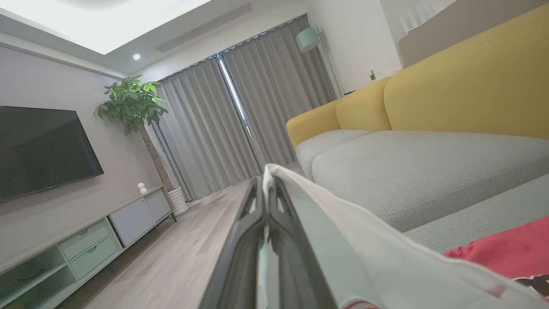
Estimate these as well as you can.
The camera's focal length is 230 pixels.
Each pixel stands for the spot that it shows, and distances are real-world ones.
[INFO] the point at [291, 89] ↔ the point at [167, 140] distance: 7.1 ft.
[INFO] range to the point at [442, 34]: 4.2 ft.
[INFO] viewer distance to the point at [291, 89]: 11.7 ft.
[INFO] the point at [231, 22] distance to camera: 11.1 ft.
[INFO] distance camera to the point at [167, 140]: 12.1 ft.
